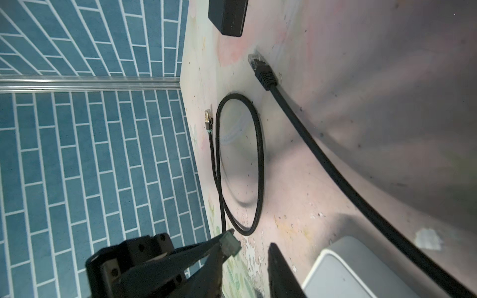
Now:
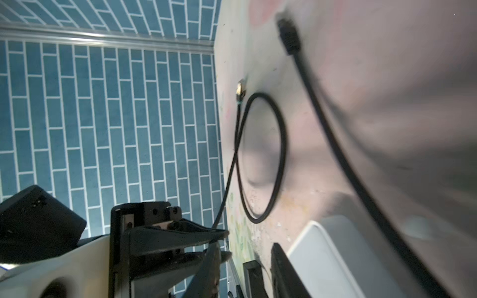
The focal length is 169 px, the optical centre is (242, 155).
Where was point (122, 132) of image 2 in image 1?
[81, 182]
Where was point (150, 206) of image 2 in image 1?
moved
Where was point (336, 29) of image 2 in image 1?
[310, 68]
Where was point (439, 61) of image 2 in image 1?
[411, 94]
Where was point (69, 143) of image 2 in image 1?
[9, 206]
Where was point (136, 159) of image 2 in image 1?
[101, 210]
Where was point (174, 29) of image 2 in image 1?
[136, 69]
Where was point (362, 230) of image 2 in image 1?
[373, 248]
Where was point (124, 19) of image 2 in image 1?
[79, 63]
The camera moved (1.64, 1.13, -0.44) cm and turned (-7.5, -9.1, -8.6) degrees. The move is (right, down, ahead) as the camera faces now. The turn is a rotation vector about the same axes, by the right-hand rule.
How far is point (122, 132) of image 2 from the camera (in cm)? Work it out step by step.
Same point in image 1: (81, 182)
Lens distortion: small
Without the rotation = (81, 182) rotated by (7.5, 9.1, 8.6) degrees = (126, 138)
Disparity in y = 138 - 132 = 6 px, too small to triangulate
Depth by eye ≈ 58.2 cm
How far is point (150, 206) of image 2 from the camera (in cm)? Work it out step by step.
Same point in image 1: it moved, so can't triangulate
Depth by eye ≈ 16.9 cm
